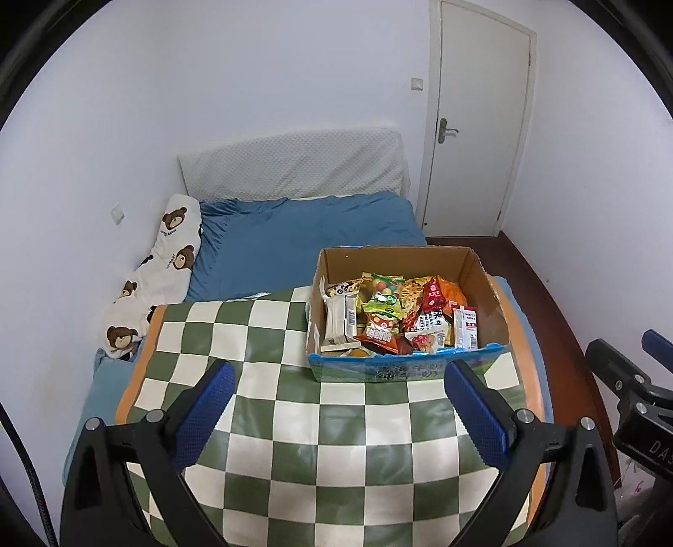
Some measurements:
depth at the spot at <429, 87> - 126.4 cm
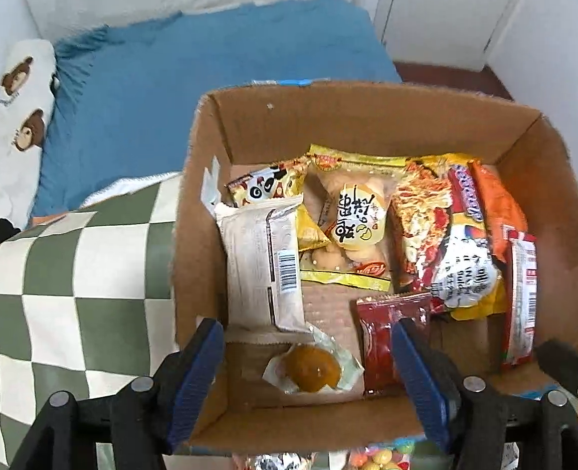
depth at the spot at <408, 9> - 128.9 cm
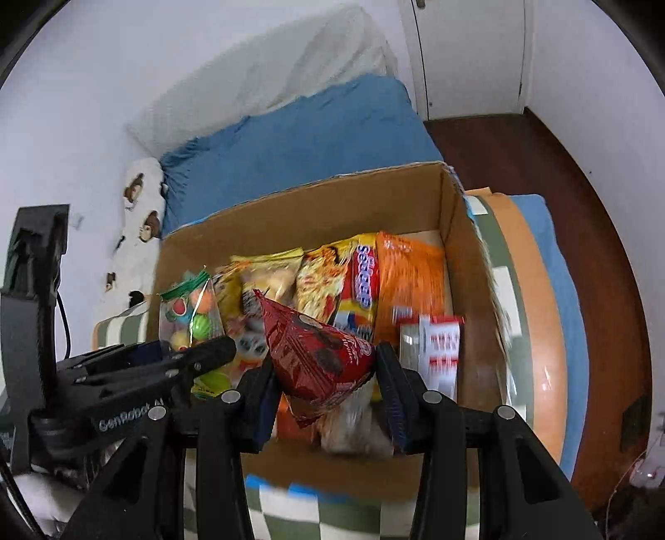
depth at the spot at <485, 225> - 26.6 cm
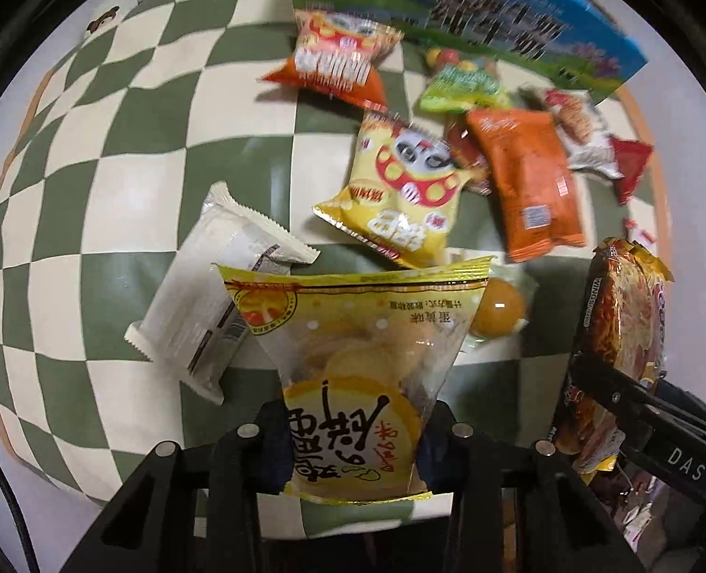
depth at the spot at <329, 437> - 8.0 cm
